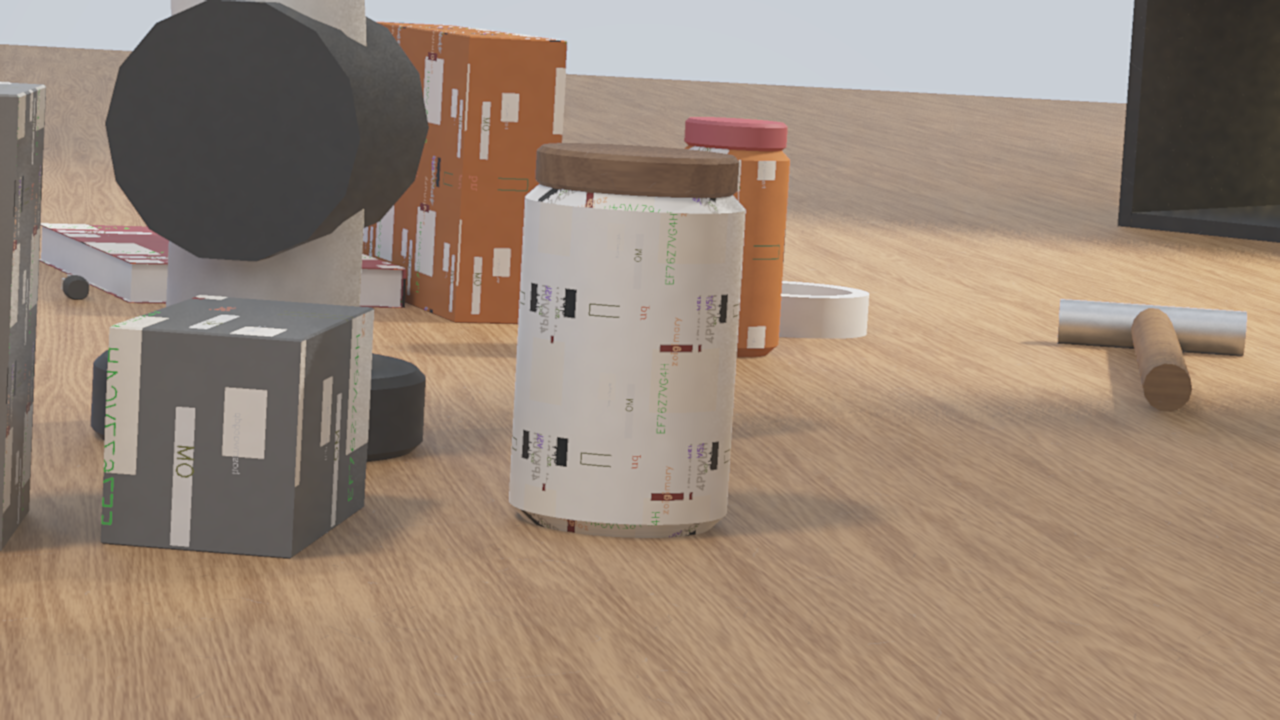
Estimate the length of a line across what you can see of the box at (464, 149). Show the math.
Real span ≈ 16.9 cm
Edge pixels: (454, 322), (472, 28)
Apparent span = √((472 − 454)² + (322 − 28)²) = 295 px
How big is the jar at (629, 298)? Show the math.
Real span ≈ 14.6 cm
Edge pixels: (616, 536), (638, 146)
Apparent span = √((638 − 616)² + (536 − 146)²) = 391 px
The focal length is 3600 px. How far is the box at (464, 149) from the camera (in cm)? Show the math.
Depth = focal length × real span / apparent span = 3600 × 16.9 / 295 = 206.2 cm
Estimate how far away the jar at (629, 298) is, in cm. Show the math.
Depth = focal length × real span / apparent span = 3600 × 14.6 / 391 = 134.4 cm
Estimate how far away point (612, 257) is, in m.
1.329
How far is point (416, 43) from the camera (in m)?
2.151
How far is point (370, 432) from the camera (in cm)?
149.5
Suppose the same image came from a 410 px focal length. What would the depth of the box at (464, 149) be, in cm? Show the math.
Depth = focal length × real span / apparent span = 410 × 16.9 / 295 = 23.5 cm
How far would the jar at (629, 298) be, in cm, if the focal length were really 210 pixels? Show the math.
Depth = focal length × real span / apparent span = 210 × 14.6 / 391 = 7.8 cm
